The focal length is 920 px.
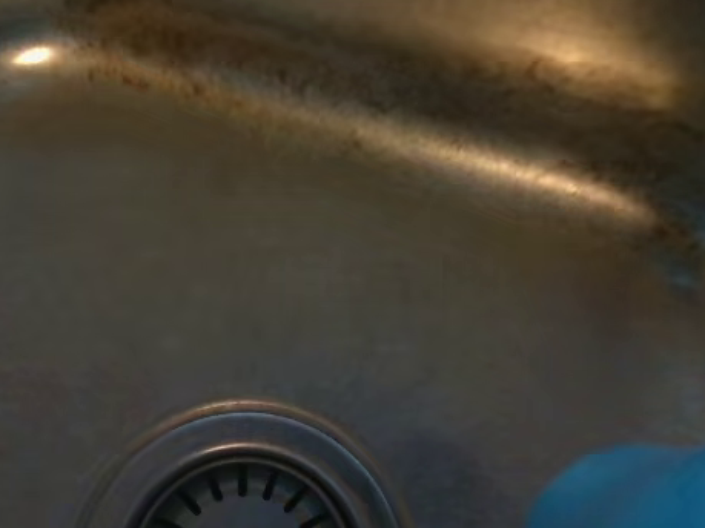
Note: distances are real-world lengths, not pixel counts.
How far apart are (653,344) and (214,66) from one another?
0.652 feet

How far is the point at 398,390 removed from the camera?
0.340 metres

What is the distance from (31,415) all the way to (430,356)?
0.146 meters

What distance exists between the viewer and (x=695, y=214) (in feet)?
1.156

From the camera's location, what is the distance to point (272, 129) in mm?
356

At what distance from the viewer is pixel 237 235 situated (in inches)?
13.69

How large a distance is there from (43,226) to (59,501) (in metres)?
0.100

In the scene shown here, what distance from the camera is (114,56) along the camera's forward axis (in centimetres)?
36.0

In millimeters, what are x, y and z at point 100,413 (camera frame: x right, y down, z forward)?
(-91, 54, 332)

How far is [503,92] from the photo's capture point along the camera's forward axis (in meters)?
0.348

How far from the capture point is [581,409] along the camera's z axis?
34.3cm

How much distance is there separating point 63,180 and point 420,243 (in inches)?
5.42

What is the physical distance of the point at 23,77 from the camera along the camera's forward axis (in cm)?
35.8

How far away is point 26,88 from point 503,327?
8.09 inches

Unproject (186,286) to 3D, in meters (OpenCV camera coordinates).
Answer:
(-0.062, 0.008, 0.343)

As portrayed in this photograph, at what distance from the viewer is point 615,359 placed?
1.141 ft

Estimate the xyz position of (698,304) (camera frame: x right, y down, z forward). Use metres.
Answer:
(0.130, 0.015, 0.354)

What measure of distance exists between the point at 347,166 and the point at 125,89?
9.2cm
